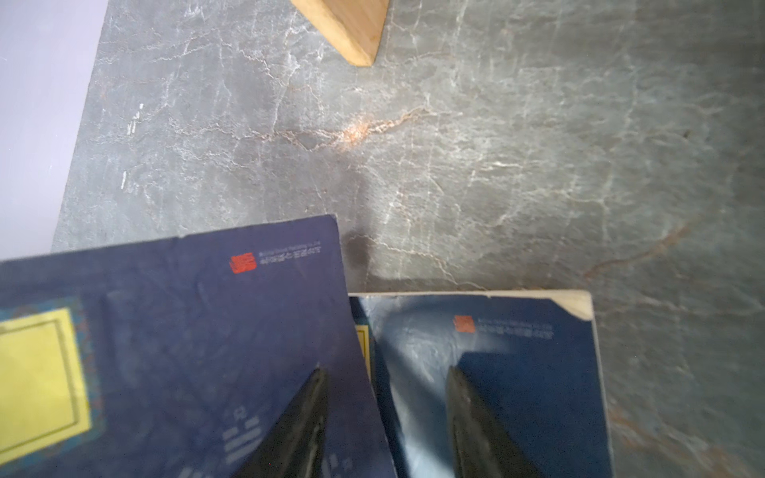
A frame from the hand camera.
If they were exactly equal in size, which would fill less of the frame: the navy book at (147, 384) or the yellow label at (362, 329)?
[A] the navy book
[B] the yellow label

[B] the yellow label

Would the test x > width / 2 evaluate to true for the navy book at (147, 384)?
[A] no
[B] yes

[A] no

From the viewpoint of someone standing in front of the camera but facing toward the lens, on which side, left or right, does the navy book at (147, 384) sit relative to the yellow label at (362, 329)?
[A] left
[B] right

[B] right

Suppose a radar at the camera lens pinged once. Would the echo off the navy book at (147, 384) arrive before the echo off the yellow label at (362, 329)?
[A] no
[B] yes

[B] yes

